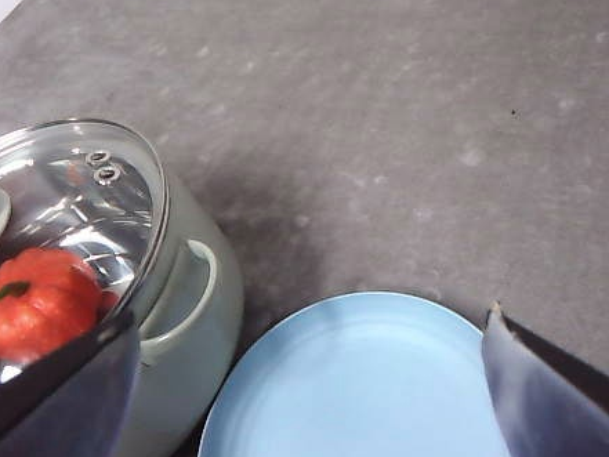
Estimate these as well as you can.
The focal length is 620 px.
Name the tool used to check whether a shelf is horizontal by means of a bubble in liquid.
A spirit level
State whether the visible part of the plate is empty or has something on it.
It is empty.
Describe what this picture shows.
A pale green pot with a red-orange, ribbed object that looks like a pepper or small pumpkin sits beside a light blue plate on a grey surface, with gripper fingers at the lower edges.
I'm wondering how far point (238, 374) is from the plate seen at (363, 417).
3.4 inches
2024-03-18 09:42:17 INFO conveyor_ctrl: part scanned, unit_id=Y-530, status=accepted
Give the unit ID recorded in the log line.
The unit ID is Y-530.
I need to know if the plate seen at (363, 417) is closer than 40 inches to the camera. Yes or no?
yes
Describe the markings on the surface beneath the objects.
Mottled, with pale specks
